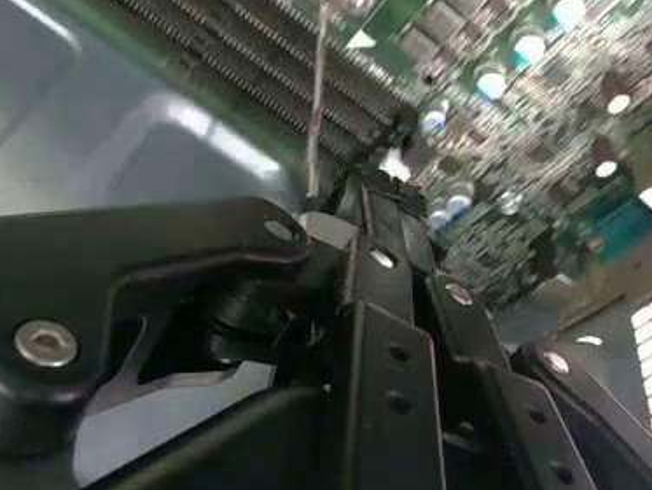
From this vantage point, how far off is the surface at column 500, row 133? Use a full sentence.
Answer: The camera sees the surface at column 500, row 133 at a depth of 21.7 cm.
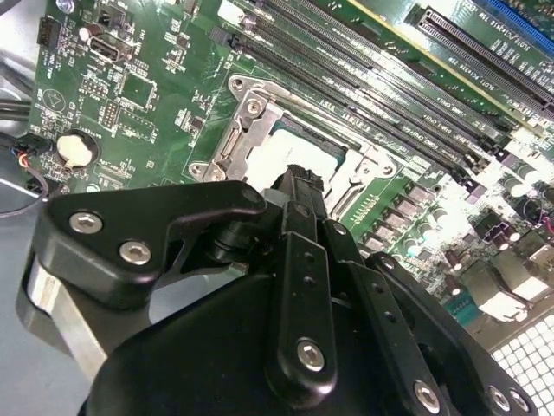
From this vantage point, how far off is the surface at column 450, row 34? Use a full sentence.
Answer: The camera sees the surface at column 450, row 34 at a depth of 14.8 cm.
